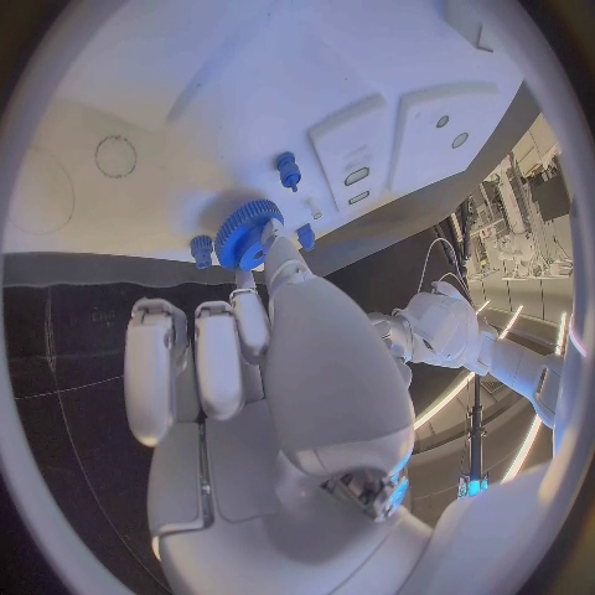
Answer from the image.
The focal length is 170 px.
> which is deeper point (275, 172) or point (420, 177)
Point (420, 177).
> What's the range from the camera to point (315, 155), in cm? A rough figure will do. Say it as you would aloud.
Ten centimetres.
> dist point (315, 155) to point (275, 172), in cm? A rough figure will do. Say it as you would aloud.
Three centimetres.
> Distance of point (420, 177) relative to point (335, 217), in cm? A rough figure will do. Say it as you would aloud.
Twelve centimetres.
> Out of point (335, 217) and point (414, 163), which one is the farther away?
Point (335, 217).
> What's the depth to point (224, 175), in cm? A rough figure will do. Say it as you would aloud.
Nine centimetres.
